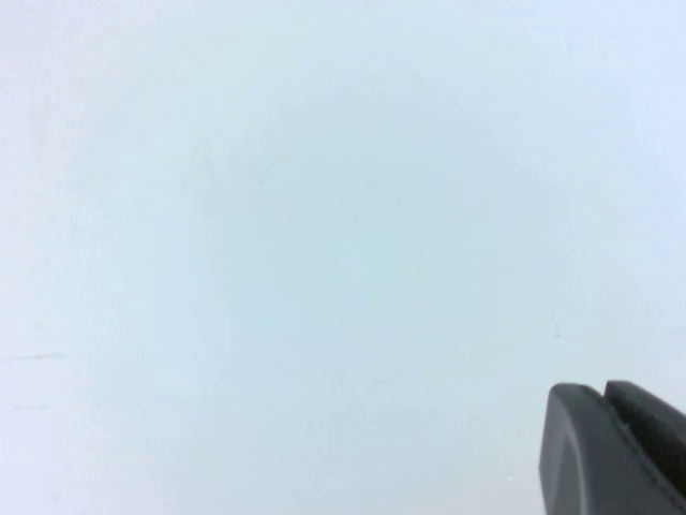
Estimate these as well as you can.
Ranking pixel <558, 406> and pixel <34, 200> by distance from the camera, which comes out farther?
Pixel <34, 200>.

i need the depth for pixel <152, 197>
No need to be exact.
Approximately 36 cm.

Please compute the straight-line distance between pixel <34, 200> and pixel <340, 128>. No need to be exact.
Approximately 17 cm.

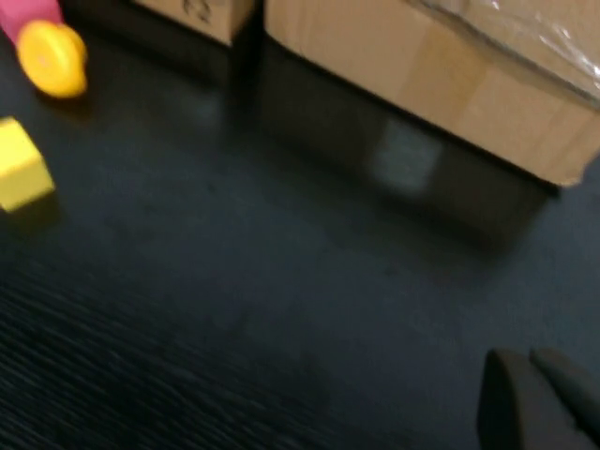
Ranking pixel <408, 72> and pixel <40, 408> by distance from the camera, which comes out farther?
Pixel <408, 72>.

i need the depth for pixel <341, 110>
No need to be exact.
Approximately 46 cm.

Please compute the straight-line distance between pixel <141, 284> and pixel <369, 112>. No need to be exact.
Approximately 23 cm.

